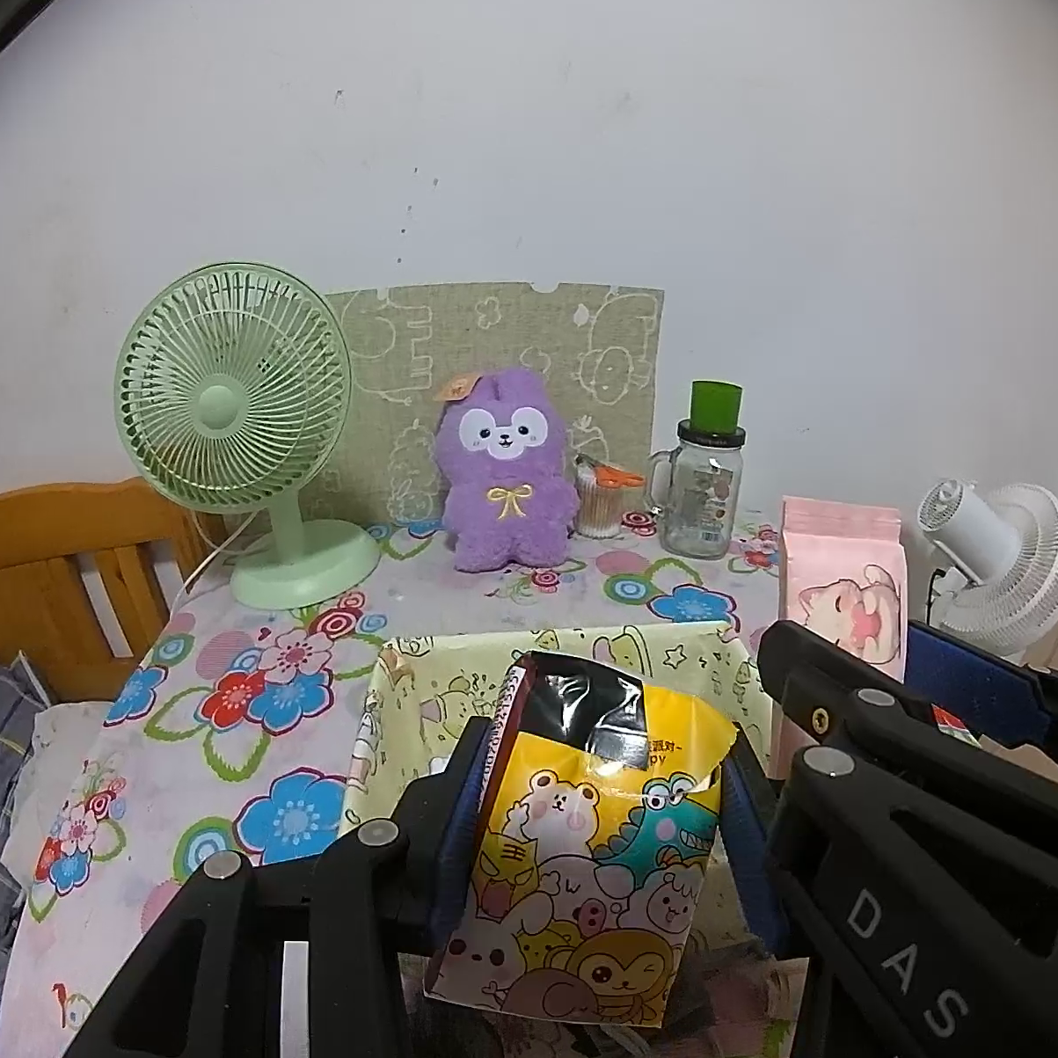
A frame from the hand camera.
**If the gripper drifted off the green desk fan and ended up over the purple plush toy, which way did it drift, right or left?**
right

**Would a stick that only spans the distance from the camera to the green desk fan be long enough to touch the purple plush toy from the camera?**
no

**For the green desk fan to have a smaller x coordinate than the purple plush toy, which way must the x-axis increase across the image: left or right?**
right

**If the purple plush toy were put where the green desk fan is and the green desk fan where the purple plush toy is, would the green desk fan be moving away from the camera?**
yes

